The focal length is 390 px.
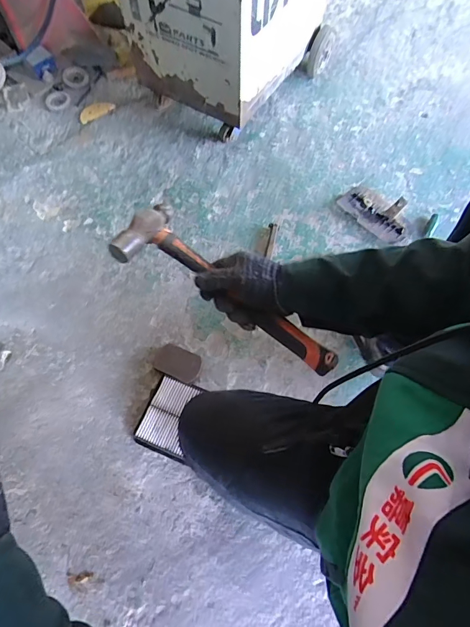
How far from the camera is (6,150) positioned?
4.005 ft

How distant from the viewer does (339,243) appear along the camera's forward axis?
3.493 ft

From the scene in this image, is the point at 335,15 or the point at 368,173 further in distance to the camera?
the point at 335,15

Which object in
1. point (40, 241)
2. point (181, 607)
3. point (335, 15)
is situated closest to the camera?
point (181, 607)

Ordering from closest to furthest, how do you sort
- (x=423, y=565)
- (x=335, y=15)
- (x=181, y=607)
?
1. (x=423, y=565)
2. (x=181, y=607)
3. (x=335, y=15)

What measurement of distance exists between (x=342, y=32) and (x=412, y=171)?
66.4cm

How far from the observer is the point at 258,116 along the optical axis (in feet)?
4.129

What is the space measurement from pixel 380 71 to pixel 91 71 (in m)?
0.984

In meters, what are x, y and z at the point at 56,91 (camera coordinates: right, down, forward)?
(-0.593, -0.737, 1.310)

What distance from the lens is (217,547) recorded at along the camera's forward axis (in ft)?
2.610

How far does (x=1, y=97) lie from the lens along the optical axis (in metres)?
1.298

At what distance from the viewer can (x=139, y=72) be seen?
1.158 meters

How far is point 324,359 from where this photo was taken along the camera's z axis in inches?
20.79

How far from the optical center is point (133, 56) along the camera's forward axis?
112.3cm

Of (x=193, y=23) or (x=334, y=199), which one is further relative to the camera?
(x=334, y=199)

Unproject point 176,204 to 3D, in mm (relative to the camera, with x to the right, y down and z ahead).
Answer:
(-166, -309, 1125)

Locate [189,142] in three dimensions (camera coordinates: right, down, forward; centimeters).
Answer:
(-13.8, -52.5, 121.1)

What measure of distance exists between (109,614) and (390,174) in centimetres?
127.3

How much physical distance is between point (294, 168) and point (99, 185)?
22.91 inches

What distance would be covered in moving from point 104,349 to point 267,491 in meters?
0.535

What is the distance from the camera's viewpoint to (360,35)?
1409 millimetres

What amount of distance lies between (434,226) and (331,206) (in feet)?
0.946
